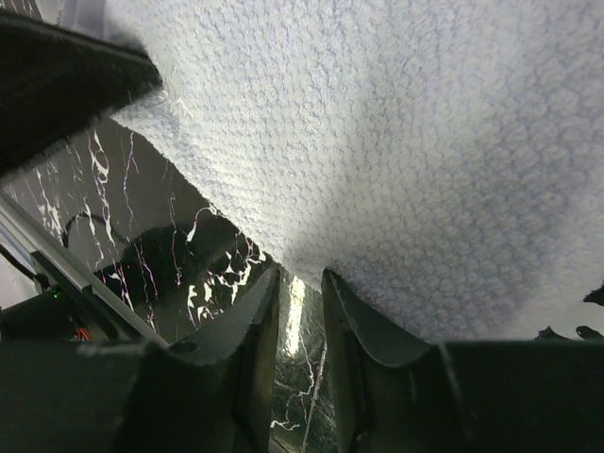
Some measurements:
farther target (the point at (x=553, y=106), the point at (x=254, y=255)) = point at (x=254, y=255)
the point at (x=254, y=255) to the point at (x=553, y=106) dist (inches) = 5.3
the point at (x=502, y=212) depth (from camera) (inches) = 3.6
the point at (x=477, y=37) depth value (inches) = 3.2
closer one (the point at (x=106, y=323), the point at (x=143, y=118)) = point at (x=143, y=118)
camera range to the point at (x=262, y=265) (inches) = 7.1
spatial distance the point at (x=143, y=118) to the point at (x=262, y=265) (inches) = 3.4
